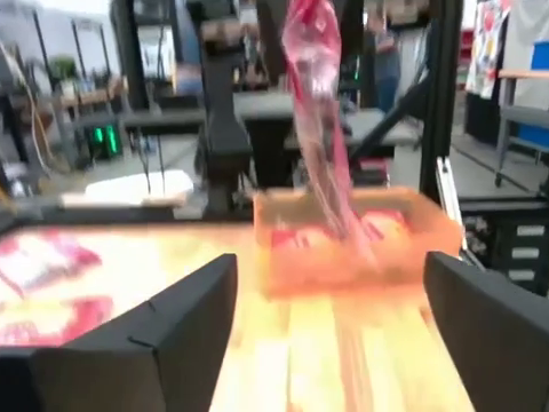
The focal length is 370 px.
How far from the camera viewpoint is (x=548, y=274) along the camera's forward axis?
62.2 centimetres

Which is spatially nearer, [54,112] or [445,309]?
[445,309]

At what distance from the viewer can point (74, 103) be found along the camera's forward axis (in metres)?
4.46

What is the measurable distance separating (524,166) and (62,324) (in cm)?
409.9

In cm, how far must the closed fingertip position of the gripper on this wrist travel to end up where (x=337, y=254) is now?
31.4

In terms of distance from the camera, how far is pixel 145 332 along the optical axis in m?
0.06

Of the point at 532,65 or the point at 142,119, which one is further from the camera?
the point at 532,65

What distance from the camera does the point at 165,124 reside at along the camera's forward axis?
1.00m

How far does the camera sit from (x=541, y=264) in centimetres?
61.9

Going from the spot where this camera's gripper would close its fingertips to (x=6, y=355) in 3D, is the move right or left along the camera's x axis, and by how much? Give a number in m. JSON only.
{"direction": "left", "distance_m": 0.043}

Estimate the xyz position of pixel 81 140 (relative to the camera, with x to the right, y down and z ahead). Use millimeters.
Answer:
(-2292, -784, 4559)

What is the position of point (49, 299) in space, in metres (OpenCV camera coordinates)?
(-0.269, 0.112, 0.458)

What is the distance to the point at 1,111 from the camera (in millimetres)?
3814

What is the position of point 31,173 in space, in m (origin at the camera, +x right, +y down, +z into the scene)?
(-2.404, -0.322, 3.806)

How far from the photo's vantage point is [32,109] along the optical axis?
400.1 cm

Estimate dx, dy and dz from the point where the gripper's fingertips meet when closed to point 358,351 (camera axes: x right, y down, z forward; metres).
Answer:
(0.062, 0.117, 0.233)

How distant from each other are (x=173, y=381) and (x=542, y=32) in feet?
13.78

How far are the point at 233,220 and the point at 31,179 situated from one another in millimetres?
3876

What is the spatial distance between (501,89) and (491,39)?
692 mm

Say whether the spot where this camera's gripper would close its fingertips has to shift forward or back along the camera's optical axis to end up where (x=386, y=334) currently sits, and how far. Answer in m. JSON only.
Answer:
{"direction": "forward", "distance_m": 0.252}

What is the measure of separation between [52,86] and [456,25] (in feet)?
17.05

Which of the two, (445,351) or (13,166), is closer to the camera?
(445,351)

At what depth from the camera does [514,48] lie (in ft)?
11.15

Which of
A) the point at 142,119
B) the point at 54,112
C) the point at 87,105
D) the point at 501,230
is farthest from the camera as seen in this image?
the point at 87,105

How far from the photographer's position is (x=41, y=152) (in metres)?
4.09

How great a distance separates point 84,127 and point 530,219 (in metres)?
4.91

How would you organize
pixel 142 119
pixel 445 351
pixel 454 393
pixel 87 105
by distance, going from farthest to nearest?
pixel 87 105
pixel 142 119
pixel 445 351
pixel 454 393
